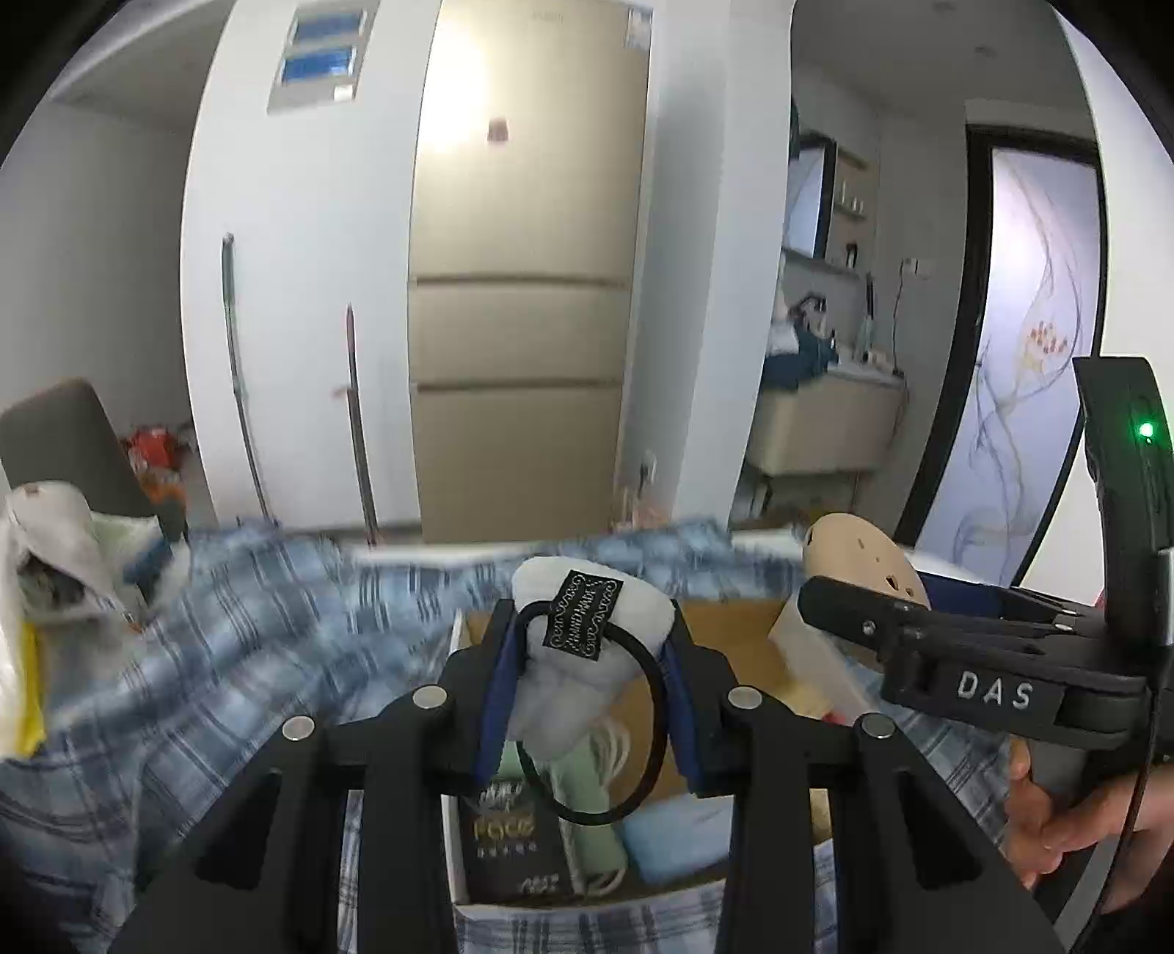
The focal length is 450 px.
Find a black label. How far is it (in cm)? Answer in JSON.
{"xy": [584, 646], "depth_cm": 10.4}
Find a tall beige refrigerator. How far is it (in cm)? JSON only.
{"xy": [522, 294], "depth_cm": 94.0}
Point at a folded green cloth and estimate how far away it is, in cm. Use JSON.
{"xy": [580, 800], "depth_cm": 17.9}
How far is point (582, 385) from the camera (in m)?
1.08
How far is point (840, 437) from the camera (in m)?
1.51
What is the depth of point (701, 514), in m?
1.51
